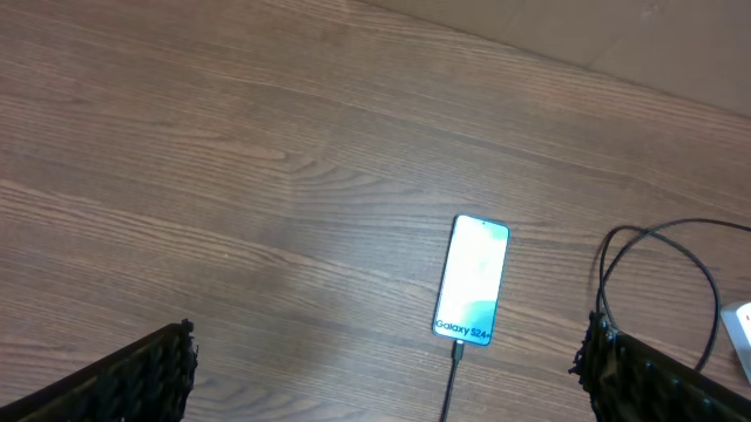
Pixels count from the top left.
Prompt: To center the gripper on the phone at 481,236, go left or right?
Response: right

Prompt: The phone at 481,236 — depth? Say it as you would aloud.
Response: fifty centimetres

